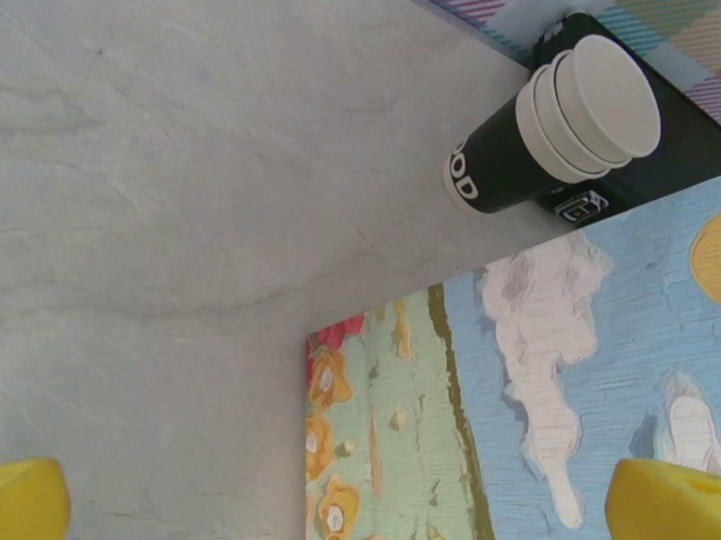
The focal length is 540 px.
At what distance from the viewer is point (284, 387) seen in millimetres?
332

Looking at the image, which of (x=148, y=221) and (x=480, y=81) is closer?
(x=148, y=221)

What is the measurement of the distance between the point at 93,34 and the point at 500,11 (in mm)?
408

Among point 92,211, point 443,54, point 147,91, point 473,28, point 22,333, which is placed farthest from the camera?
point 473,28

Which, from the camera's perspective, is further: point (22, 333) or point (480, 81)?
point (480, 81)

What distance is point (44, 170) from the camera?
295mm

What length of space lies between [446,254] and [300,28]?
214 millimetres

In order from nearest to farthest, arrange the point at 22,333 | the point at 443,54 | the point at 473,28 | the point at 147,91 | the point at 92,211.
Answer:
the point at 22,333
the point at 92,211
the point at 147,91
the point at 443,54
the point at 473,28

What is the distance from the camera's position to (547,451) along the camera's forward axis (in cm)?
19.1

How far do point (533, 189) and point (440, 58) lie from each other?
177mm

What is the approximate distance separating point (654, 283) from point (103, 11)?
354mm

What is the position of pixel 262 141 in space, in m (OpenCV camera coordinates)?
(-0.069, -0.090, 0.378)

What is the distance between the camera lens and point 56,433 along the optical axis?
0.854 ft

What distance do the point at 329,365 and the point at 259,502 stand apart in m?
0.088

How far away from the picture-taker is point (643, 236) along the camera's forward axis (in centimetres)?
17.9

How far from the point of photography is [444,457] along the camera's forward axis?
8.98 inches

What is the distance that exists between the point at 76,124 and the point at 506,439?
0.955ft

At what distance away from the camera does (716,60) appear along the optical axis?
619mm

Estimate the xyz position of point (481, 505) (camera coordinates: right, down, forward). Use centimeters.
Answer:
(4.7, 9.2, 20.8)

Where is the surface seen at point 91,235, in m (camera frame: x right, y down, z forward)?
(-0.153, -0.020, 0.298)

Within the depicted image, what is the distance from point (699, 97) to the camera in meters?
0.671

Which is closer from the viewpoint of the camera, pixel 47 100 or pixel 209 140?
pixel 47 100

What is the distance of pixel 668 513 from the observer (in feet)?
0.260
